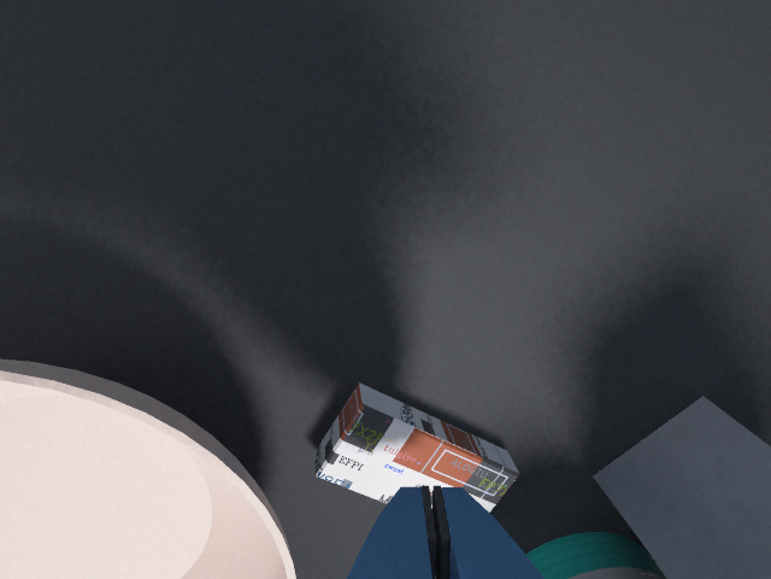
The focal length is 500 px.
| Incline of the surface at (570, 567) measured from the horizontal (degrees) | 90 degrees |
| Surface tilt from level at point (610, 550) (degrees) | 90 degrees |
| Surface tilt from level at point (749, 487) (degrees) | 90 degrees |
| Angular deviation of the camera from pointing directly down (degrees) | 22 degrees |
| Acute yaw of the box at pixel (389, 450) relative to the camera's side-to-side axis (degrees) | 31 degrees |
